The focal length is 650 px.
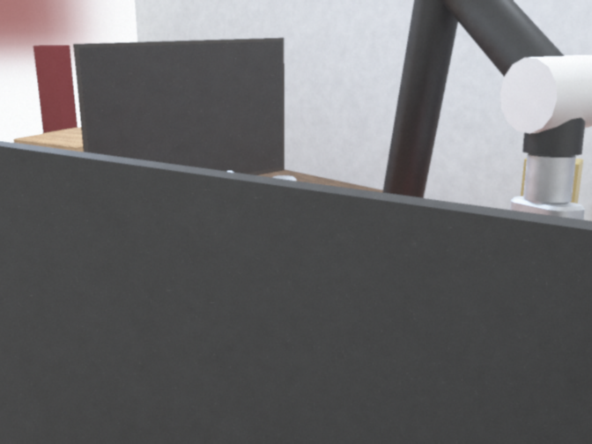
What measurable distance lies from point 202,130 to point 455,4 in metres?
0.912

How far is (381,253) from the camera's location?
47.3cm

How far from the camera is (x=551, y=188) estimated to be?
0.777m

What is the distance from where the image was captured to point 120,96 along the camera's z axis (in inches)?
58.27

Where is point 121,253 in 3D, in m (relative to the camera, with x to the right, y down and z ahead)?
(-0.168, 0.030, 0.618)

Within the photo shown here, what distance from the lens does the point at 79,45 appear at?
139.3cm

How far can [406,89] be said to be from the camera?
0.963 meters

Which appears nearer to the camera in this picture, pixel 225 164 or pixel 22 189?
pixel 22 189

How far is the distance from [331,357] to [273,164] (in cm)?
133.8

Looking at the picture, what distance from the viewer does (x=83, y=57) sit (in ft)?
4.605

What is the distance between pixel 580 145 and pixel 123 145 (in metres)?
1.048

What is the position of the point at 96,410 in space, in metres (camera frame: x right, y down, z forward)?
(-0.218, 0.207, 0.703)

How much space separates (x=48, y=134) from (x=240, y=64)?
136.4 cm

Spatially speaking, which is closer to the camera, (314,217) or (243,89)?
(314,217)

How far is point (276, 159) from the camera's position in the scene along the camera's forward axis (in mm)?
1829

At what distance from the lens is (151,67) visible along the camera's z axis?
1515 mm

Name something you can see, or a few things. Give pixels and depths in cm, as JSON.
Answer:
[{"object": "monitor", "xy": [185, 102], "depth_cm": 159.7}]

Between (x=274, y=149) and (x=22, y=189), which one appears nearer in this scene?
(x=22, y=189)
